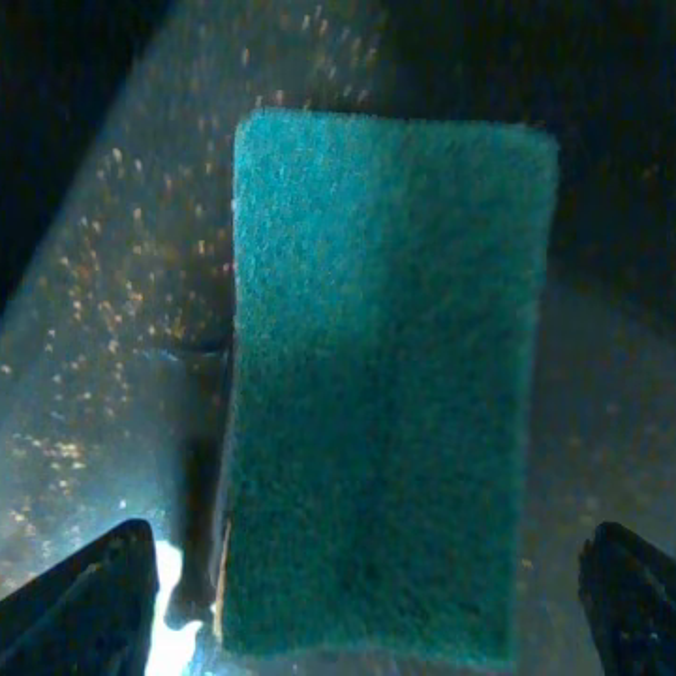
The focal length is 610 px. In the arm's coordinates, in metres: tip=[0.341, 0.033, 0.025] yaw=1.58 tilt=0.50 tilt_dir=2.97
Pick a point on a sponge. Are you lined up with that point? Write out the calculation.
Sponge: at (385, 376)
Going straight down, the gripper lands at: (362, 548)
Gap right in the picture ≈ 0.003 m
Gap up in the picture ≈ 0.028 m
Picture right, in the arm's axes = (cos(yaw), sin(yaw)) = (cos(1.58), sin(1.58)) = (-0.009, 1.000)
Picture up, in the arm's axes = (-sin(yaw), cos(yaw)) = (-1.000, -0.009)
Move = gap right × picture right + gap up × picture up = 0.003 × (-0.009, 1.000) + 0.028 × (-1.000, -0.009) = (-0.028, 0.003) m
Target = tip + move = (0.341, 0.033) + (-0.028, 0.003) = (0.313, 0.036) m
Distance to move = √((-0.028)² + 0.003²) = 0.028 m
Lined up (within 0.02 m)? 0.028 ≥ 0.02, so no
